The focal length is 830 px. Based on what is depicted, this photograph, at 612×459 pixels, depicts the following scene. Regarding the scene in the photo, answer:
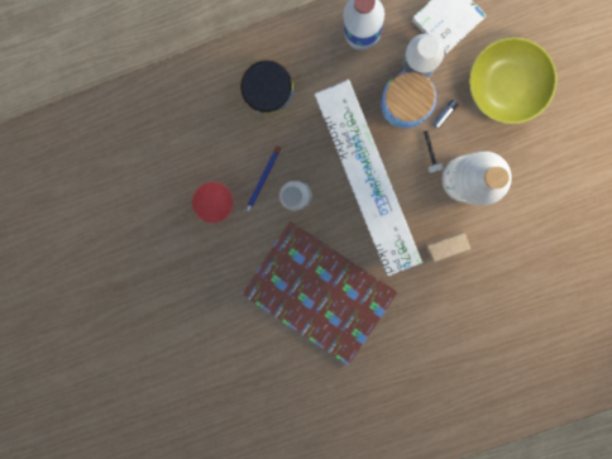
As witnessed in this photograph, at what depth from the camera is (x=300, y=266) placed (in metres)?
1.381

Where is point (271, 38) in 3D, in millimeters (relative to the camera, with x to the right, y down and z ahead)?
(-58, -318, 1376)

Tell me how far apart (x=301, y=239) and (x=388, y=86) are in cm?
29.4

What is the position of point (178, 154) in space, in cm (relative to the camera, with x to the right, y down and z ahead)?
(-21.5, -12.6, 139.5)

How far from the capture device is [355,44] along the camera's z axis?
133.1 cm

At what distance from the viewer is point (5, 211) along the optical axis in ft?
4.647

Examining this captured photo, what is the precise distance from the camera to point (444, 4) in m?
1.331

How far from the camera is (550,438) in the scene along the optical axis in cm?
203.9

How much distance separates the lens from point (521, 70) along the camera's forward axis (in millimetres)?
1353

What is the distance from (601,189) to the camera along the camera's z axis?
136.1cm

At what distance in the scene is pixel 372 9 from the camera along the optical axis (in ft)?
3.755

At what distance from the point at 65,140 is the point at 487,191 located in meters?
0.716
